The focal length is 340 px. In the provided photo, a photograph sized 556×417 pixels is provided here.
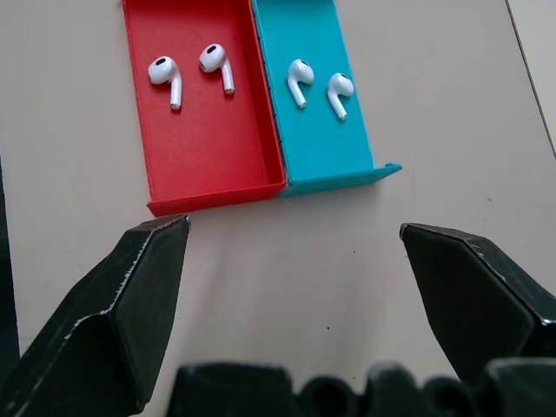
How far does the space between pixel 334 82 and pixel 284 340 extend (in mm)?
168

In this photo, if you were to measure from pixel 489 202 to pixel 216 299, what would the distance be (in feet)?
0.688

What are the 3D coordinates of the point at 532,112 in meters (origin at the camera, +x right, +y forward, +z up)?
(0.219, 0.288, 0.081)

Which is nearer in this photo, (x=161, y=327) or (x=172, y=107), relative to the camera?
(x=161, y=327)

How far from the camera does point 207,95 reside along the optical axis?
215 millimetres

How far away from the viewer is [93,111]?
0.200 metres

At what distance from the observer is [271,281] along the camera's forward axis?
0.203 metres

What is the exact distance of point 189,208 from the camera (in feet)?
0.633

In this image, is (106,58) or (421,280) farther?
(106,58)

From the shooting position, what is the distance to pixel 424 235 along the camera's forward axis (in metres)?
0.089

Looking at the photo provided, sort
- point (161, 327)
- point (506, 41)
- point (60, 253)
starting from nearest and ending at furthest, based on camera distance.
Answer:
point (161, 327), point (60, 253), point (506, 41)

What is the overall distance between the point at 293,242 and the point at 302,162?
5.2 centimetres

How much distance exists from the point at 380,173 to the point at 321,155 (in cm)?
4.0

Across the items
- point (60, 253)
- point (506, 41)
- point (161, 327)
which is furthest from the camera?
point (506, 41)

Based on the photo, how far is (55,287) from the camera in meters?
0.178

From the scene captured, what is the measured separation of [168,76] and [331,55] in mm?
116

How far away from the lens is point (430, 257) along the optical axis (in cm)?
8.7

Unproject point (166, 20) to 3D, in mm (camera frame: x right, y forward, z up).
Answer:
(-68, 218, 120)

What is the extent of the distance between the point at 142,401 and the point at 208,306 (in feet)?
0.417

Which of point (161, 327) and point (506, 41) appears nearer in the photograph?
point (161, 327)

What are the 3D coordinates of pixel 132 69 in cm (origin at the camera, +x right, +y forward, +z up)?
(-8.5, 20.7, 8.4)

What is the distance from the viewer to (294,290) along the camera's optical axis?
8.04 inches

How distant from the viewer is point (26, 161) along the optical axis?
7.33 inches
